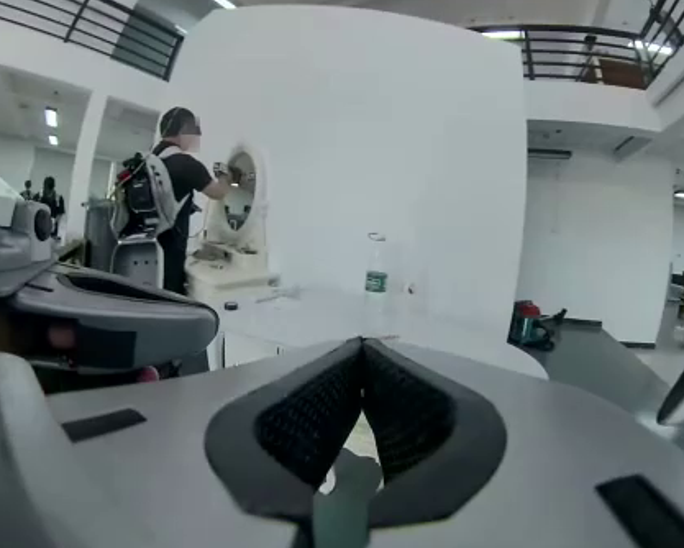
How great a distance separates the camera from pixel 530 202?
8.482ft

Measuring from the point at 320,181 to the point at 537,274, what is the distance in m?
3.078

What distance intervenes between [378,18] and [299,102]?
704 mm

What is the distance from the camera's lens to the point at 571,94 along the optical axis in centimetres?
142.1

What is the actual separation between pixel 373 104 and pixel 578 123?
91.23 inches

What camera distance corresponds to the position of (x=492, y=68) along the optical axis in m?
0.743

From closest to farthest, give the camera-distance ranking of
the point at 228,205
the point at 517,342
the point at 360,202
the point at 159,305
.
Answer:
the point at 159,305
the point at 360,202
the point at 228,205
the point at 517,342

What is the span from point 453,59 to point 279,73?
1.186 metres

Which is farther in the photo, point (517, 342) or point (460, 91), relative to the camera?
point (517, 342)

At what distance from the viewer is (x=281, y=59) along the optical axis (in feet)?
4.368

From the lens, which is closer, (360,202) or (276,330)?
(276,330)

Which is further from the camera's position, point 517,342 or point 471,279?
point 517,342

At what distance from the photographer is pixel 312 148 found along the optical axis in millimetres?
1259

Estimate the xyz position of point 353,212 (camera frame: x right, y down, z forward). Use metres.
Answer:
(0.054, -0.298, 1.175)

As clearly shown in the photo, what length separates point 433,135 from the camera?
92.7cm

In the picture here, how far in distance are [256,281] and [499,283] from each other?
47.32 inches

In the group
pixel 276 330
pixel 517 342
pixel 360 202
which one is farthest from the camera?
pixel 517 342

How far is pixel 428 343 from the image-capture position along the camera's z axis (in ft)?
2.546

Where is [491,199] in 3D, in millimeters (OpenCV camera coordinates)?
(608, -287, 866)

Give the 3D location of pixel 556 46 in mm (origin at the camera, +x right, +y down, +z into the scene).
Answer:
(2480, -2505, 1450)

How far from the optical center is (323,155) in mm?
1226

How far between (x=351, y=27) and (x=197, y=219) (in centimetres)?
186.1

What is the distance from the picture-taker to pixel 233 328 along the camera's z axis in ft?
2.500
